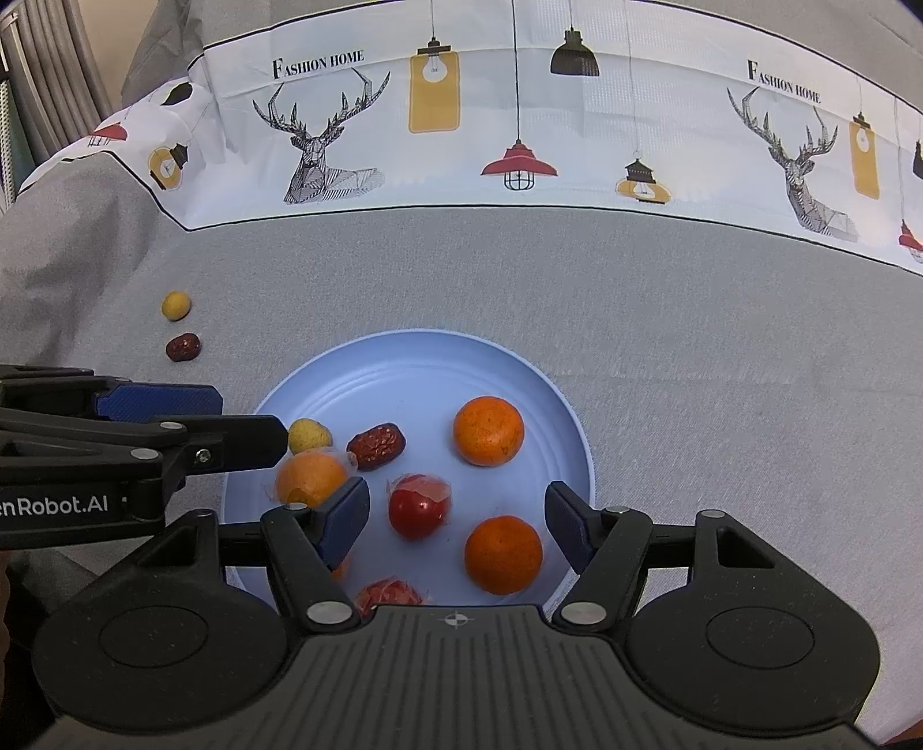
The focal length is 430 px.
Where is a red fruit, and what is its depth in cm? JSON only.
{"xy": [421, 498], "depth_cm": 20.3}
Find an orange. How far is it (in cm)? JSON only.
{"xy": [488, 431], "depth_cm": 22.3}
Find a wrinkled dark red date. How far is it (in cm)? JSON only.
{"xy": [376, 446], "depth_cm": 23.5}
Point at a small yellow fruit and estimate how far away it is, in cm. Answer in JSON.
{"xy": [177, 303], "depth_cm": 33.7}
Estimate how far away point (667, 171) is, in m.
0.41
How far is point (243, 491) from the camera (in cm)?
22.2
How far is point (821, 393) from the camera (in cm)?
24.2
